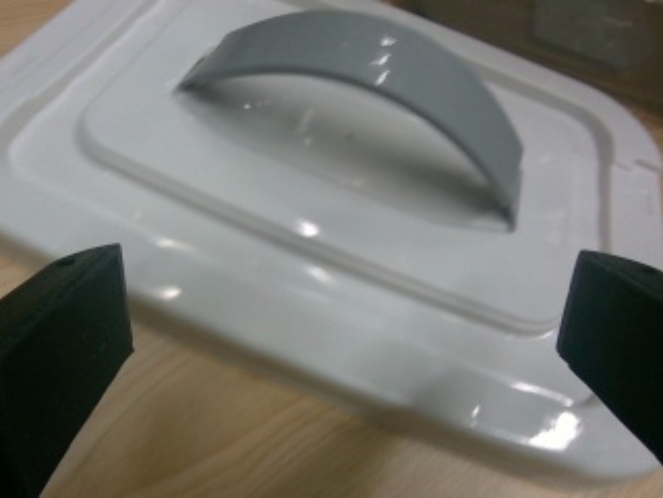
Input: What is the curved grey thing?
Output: A handle
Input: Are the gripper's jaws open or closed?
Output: The gripper's jaws are open.
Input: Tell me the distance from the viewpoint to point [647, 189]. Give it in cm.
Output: Approx. 18.8 cm.
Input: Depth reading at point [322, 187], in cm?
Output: Approx. 15.9 cm.
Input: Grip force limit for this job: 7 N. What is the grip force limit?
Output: 7 N
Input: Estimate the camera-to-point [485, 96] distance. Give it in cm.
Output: Approx. 14.0 cm.
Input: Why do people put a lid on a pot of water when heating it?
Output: A lid traps heat and steam, so the water boils sooner.
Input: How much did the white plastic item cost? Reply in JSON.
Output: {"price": null, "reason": "can't tell from the photo"}
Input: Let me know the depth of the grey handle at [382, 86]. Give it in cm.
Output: Approx. 12.1 cm.
